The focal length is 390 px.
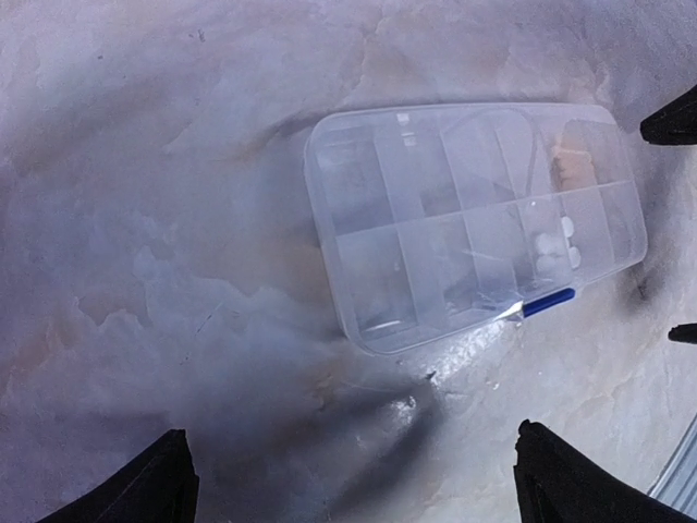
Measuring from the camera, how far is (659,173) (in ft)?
0.540

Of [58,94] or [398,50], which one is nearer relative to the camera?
[58,94]

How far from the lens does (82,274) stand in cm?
9.5

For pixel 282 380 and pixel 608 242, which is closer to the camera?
pixel 282 380

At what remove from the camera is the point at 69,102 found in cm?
9.7

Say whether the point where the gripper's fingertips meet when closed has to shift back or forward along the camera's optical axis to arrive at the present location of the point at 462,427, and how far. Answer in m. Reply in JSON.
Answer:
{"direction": "forward", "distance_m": 0.026}

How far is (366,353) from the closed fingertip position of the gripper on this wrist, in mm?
31

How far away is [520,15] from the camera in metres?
0.147

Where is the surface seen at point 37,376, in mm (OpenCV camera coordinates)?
(-96, 35, 88)

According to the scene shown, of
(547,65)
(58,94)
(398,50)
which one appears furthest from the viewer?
(547,65)

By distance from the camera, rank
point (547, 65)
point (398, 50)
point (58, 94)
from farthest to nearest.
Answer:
point (547, 65) > point (398, 50) > point (58, 94)

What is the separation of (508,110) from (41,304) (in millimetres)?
179

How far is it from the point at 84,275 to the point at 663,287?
25.3cm

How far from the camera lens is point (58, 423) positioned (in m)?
0.088

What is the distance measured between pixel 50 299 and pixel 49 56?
8.7 centimetres

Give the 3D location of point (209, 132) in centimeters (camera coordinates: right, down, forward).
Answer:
(-4.3, -4.0, 10.8)

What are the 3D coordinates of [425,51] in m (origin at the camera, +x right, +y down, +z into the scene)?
(0.029, -0.080, 0.130)

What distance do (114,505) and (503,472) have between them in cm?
12.8

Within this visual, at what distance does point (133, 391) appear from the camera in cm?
9.6

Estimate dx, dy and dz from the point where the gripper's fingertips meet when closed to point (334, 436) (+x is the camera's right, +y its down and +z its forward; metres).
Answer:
(-0.006, 0.002, 0.015)

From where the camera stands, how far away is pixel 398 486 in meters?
0.113

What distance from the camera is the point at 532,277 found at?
132mm

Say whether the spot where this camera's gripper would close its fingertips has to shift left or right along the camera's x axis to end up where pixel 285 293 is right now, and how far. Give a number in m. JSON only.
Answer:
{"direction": "left", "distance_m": 0.020}

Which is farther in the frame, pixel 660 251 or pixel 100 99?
pixel 660 251

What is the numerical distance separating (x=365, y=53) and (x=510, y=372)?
125mm

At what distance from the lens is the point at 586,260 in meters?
0.141

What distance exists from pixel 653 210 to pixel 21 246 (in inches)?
10.82
